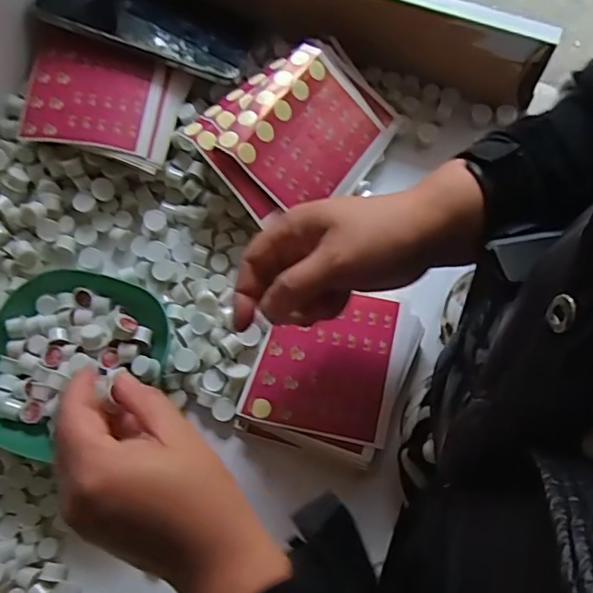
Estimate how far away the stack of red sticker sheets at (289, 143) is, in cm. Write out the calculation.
Opposite edges: (229, 190), (362, 76)
Actual span ≈ 13.6 cm
Span in the image = √((362 - 229)² + (190 - 76)²) = 175 px
Focal length ≈ 540 px
Distance from the camera = focal length × actual span / span in the image = 540 × 13.6 / 175 = 42.0 cm
